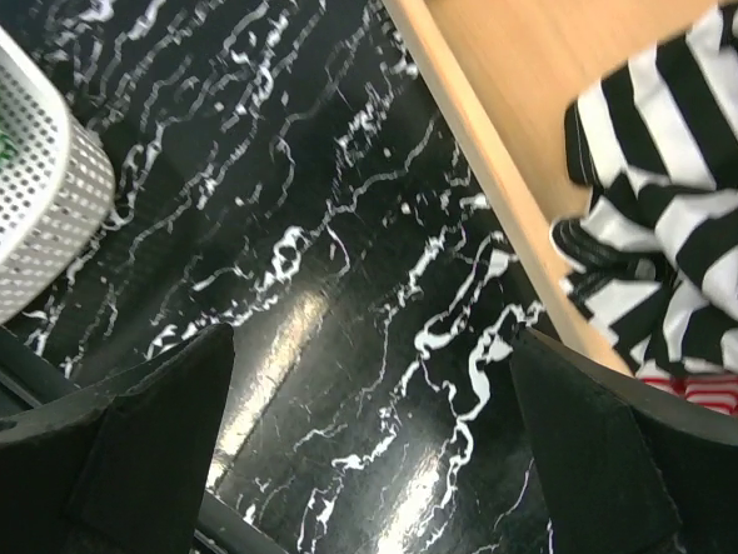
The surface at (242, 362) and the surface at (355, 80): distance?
About 24.3 cm.
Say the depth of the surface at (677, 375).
About 25.2 cm.
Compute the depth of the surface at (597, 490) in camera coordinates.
About 9.0 cm.
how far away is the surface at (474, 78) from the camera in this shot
About 37.5 cm.
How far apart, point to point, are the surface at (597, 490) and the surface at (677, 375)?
About 20.1 cm.
